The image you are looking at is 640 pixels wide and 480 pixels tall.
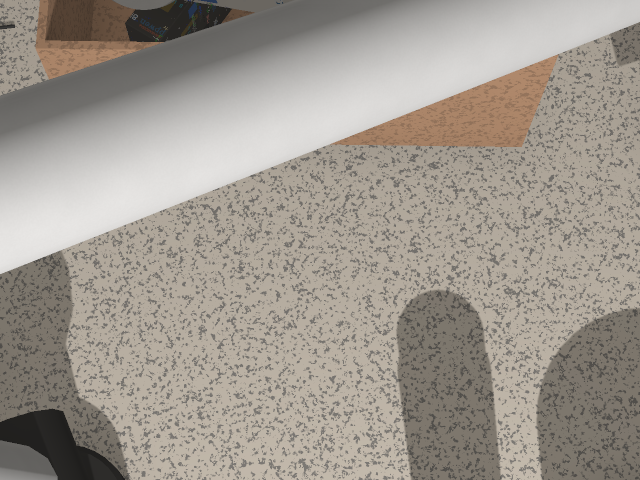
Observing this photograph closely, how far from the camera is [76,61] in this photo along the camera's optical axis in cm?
94.2

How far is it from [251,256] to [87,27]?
0.247 metres

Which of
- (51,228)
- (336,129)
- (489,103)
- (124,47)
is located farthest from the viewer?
(489,103)

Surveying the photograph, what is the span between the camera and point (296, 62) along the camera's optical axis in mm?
494

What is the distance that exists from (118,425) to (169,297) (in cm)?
11.1

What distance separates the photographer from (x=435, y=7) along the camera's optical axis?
0.527 m

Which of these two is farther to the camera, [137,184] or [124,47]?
[124,47]

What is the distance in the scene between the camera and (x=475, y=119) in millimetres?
1032

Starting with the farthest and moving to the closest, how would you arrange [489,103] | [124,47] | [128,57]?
[489,103] → [124,47] → [128,57]

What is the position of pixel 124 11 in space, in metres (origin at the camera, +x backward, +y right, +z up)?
(-1.121, -0.172, 0.202)

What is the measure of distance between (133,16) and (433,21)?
1.764 ft

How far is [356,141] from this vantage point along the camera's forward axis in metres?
1.078

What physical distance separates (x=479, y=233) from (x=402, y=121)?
0.115m

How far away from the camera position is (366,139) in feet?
3.522

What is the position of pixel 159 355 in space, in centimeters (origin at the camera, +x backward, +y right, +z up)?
(-102.4, -12.9, -9.3)

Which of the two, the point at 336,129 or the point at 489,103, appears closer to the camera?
the point at 336,129

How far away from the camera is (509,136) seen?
3.491ft

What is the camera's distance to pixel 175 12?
3.346 ft

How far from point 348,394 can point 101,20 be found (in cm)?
39.6

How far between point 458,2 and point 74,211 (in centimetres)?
18.8

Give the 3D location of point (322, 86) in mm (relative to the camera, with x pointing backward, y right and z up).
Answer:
(-499, 1, 60)

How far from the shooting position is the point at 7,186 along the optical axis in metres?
0.438
